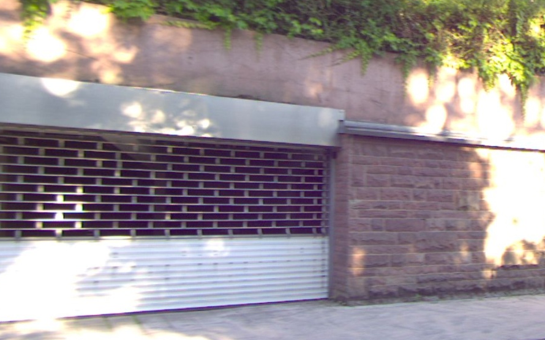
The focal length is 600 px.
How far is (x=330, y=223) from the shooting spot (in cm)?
849

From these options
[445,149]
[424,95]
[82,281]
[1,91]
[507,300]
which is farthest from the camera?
[424,95]

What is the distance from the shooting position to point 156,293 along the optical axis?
7.77m

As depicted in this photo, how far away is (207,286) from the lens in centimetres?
801

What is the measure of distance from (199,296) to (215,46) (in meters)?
3.15

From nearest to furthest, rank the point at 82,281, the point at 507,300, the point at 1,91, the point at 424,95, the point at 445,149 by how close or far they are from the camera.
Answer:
the point at 1,91 → the point at 82,281 → the point at 507,300 → the point at 445,149 → the point at 424,95

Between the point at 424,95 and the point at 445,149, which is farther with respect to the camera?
the point at 424,95

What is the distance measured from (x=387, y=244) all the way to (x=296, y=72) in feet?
8.78

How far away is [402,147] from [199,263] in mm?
3162

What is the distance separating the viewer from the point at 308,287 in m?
8.47

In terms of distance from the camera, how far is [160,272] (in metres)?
7.80

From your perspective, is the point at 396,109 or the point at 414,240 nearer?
the point at 414,240

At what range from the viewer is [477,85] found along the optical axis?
963 centimetres

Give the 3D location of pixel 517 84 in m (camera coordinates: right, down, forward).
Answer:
(4.19, -1.44, 9.87)

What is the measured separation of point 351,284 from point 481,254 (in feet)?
7.36

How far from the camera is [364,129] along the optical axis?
27.0 ft

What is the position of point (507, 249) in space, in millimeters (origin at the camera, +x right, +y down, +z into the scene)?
(3706, 1208, 9014)

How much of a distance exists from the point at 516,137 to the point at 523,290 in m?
2.58

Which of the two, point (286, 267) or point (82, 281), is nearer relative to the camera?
point (82, 281)

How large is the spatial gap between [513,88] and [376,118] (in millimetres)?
2771

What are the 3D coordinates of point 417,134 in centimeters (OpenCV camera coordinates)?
(208, -50, 847)

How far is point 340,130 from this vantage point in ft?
27.2

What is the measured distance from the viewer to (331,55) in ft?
29.1
